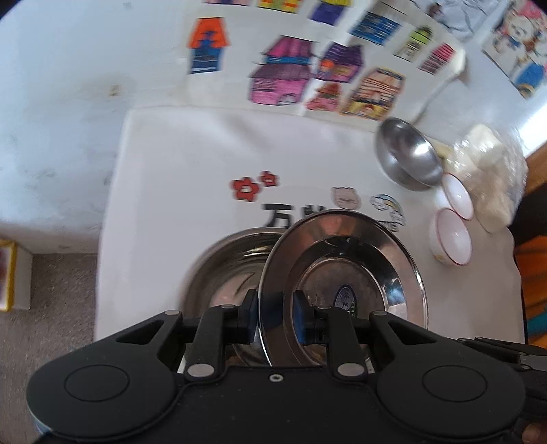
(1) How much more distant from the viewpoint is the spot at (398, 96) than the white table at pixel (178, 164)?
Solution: 5.6 cm
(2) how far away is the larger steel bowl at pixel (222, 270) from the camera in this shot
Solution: 21.0 cm
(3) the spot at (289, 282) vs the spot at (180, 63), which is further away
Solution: the spot at (180, 63)
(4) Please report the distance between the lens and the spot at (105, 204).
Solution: 48.0 cm
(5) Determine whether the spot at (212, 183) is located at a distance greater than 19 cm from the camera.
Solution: yes
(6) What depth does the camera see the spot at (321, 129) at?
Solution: 34.5 cm
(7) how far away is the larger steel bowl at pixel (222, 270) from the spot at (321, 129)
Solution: 25.3 cm
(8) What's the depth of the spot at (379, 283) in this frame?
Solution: 18.1 cm
